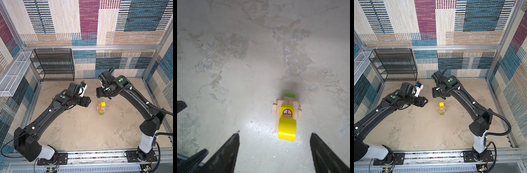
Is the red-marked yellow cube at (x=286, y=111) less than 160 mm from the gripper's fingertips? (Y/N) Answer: Y
